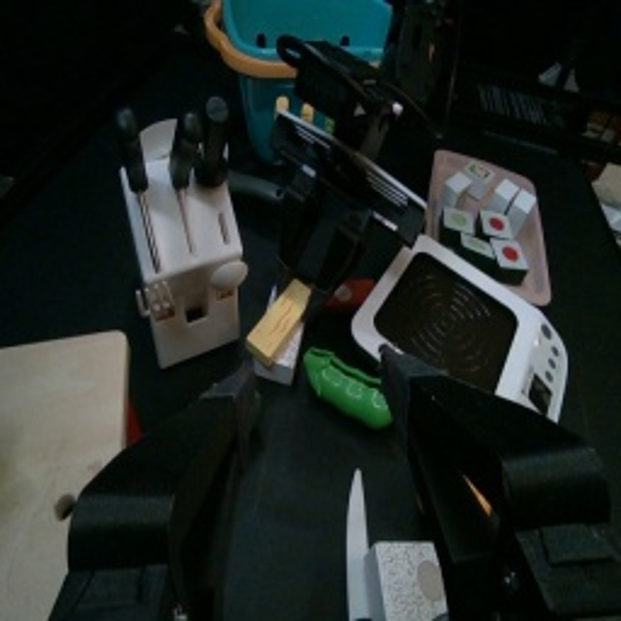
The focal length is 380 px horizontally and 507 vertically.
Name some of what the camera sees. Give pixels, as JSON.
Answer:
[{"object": "egg sushi", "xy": [282, 321]}, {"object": "beige board", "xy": [49, 449]}, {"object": "green pea pod", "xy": [345, 384]}, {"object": "teal basket", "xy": [292, 30]}, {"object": "white knife block", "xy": [180, 231]}, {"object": "white scale", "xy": [462, 316]}]

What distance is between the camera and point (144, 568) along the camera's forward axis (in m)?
0.069

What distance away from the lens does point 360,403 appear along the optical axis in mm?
292
